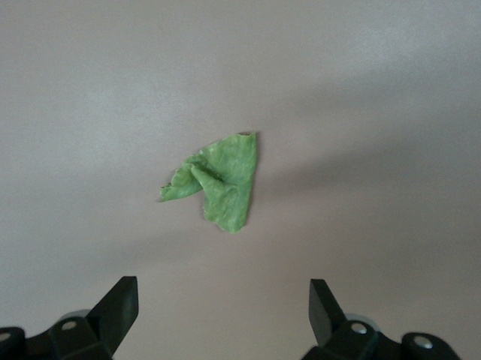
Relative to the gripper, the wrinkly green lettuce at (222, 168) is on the left.
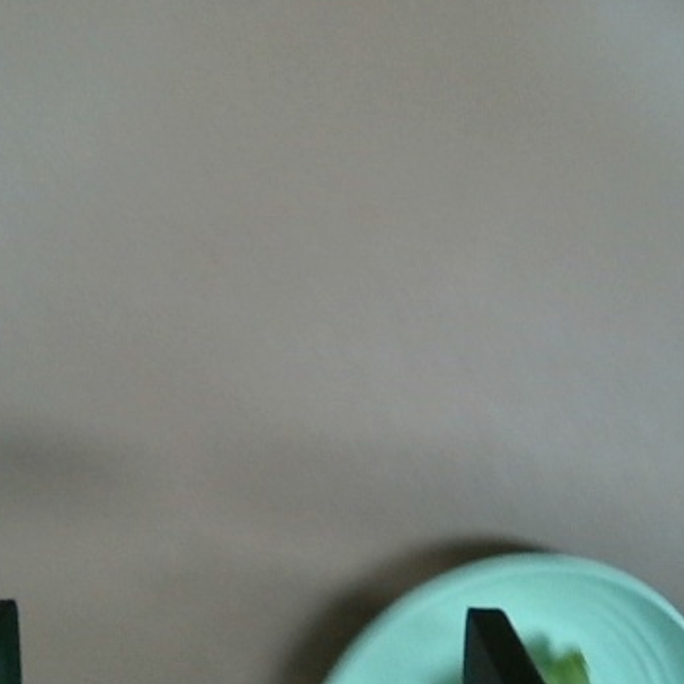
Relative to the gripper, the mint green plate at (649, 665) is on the right.
